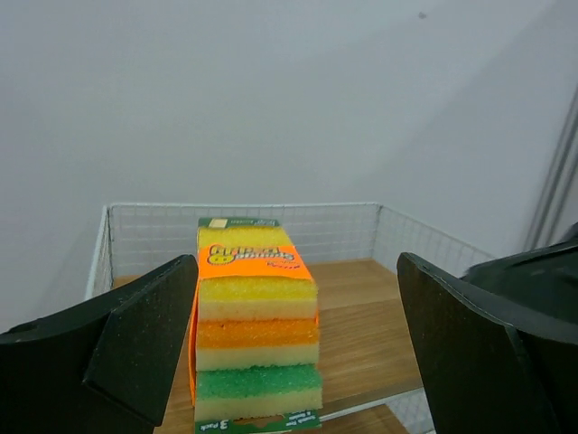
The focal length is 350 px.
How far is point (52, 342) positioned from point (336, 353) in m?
0.220

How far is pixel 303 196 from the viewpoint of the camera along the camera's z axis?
43.7 centimetres

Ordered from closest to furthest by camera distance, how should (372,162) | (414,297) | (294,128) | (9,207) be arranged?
(414,297), (9,207), (294,128), (372,162)

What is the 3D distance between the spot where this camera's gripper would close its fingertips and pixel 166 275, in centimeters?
5.3

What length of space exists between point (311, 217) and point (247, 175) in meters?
0.087

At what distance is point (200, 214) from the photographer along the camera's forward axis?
1.153ft

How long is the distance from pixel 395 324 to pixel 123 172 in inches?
11.48

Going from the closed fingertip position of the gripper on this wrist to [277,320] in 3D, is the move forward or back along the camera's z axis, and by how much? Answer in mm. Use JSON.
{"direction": "forward", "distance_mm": 54}

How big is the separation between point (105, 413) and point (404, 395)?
0.208 metres

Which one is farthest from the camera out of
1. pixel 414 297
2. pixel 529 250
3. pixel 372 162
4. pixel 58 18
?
pixel 529 250

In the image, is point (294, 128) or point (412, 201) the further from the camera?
point (412, 201)

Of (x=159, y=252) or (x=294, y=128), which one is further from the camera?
(x=294, y=128)

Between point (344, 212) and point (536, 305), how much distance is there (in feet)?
0.945

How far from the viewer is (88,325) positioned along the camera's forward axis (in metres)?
0.076

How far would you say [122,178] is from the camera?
0.345m

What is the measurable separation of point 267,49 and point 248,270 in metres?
0.254

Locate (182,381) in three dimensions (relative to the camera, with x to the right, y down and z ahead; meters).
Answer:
(-0.067, 0.099, 0.212)

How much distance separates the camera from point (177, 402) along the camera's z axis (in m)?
0.197

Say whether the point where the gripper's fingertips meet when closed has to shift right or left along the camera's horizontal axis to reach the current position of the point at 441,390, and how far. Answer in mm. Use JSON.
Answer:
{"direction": "right", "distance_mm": 43}

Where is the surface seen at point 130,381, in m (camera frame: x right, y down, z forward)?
(-0.044, 0.044, 0.093)

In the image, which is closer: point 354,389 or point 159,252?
point 354,389

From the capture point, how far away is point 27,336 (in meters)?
0.065

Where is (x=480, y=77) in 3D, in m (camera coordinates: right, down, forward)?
(0.265, -0.198, 0.494)

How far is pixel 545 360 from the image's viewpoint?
2.36 inches

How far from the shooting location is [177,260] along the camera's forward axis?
0.440ft

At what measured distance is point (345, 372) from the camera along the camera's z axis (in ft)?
0.781

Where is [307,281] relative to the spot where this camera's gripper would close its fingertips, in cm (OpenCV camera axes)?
(0.8, 2.0, 6.7)
